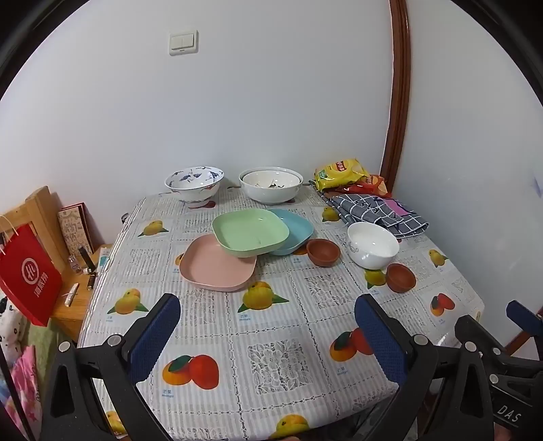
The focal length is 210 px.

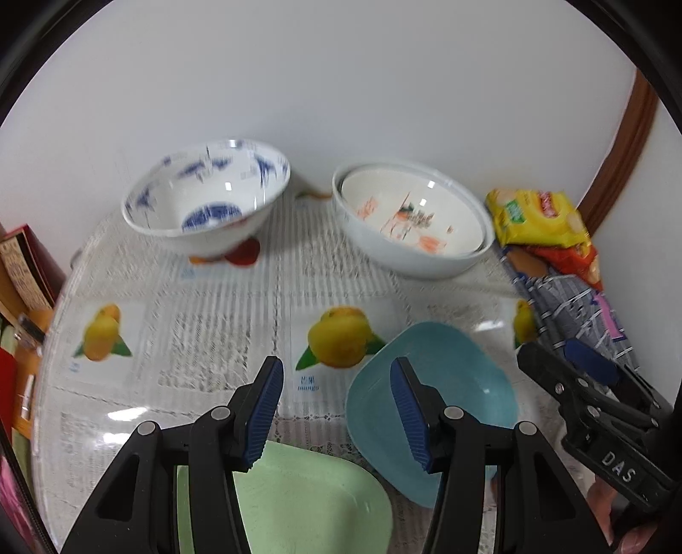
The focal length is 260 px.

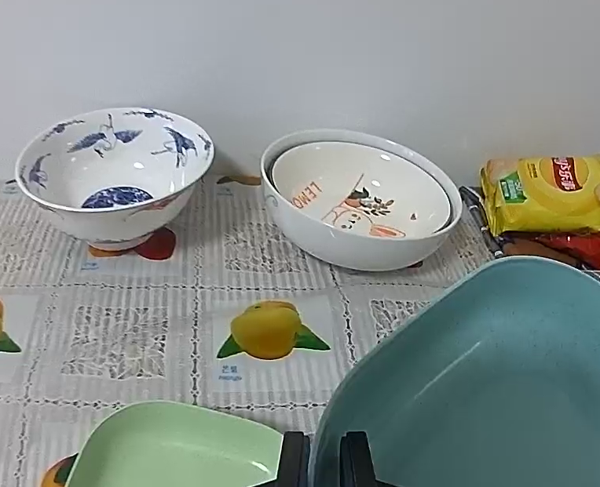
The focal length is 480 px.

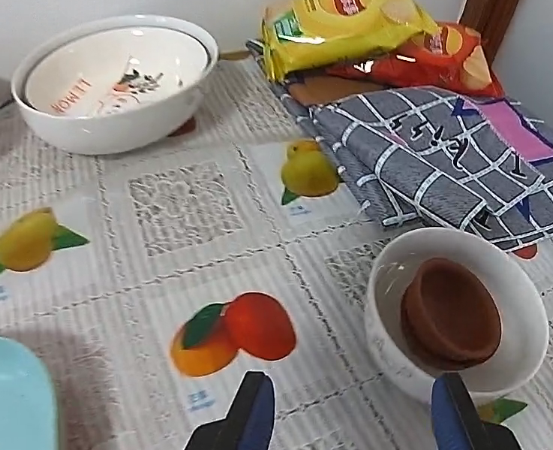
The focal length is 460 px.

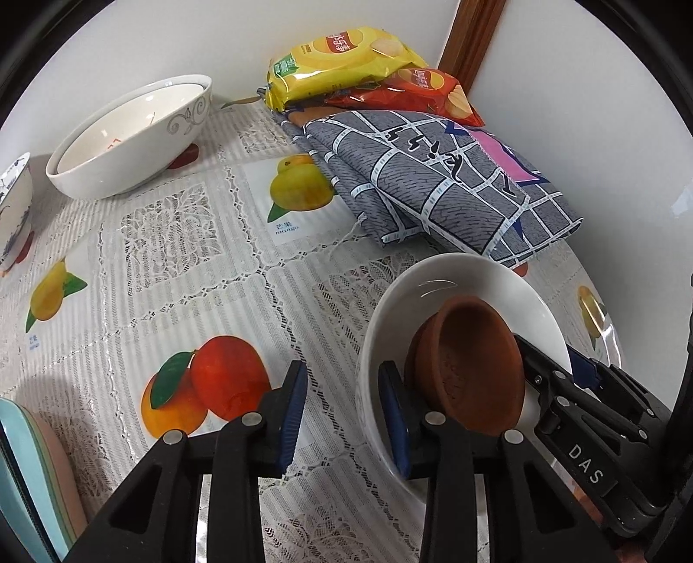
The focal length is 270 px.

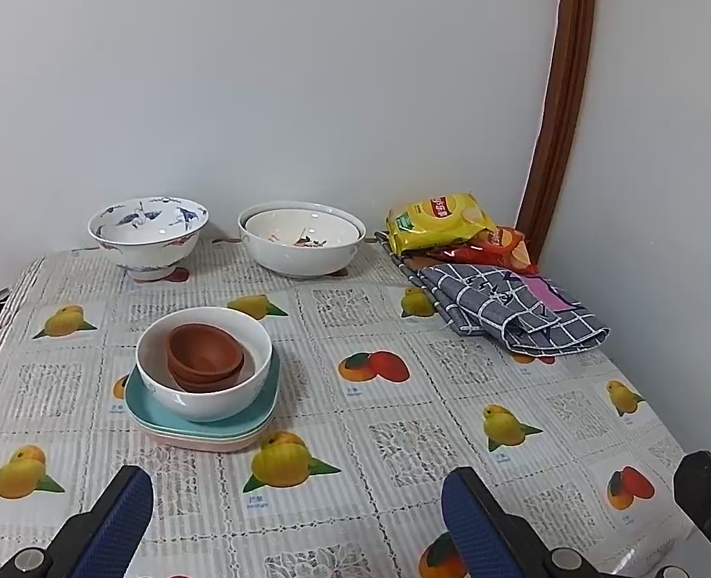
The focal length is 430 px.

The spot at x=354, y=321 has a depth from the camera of 56.3 cm.
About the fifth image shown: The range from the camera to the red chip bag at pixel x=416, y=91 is 24.3 cm.
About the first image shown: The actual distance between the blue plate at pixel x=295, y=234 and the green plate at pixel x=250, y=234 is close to 11.6 cm.
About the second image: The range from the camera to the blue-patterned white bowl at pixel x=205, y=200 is 28.6 cm.
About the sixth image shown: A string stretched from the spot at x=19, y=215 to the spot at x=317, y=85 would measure 54.8 cm.
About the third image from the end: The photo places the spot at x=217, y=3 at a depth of 50.2 cm.
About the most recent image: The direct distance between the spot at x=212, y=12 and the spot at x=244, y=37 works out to 6.7 cm.
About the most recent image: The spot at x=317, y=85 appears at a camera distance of 65.7 cm.
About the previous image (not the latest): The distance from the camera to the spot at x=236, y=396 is 13.1 cm.
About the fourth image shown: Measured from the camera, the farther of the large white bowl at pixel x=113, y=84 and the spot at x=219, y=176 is the large white bowl at pixel x=113, y=84.
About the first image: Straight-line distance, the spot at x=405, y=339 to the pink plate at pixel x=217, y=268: 36.8 cm.
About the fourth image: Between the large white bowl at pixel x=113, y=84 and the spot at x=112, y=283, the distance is 24.3 cm.
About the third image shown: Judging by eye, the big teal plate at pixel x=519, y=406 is 14.3 cm from the camera.
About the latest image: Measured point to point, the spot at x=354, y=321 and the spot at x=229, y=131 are 37.0 cm apart.
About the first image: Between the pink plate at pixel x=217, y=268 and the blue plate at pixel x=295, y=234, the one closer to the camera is the pink plate.
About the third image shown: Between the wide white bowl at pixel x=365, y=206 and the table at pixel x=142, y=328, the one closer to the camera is the table.
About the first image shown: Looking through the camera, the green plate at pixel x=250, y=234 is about 43.5 cm away.
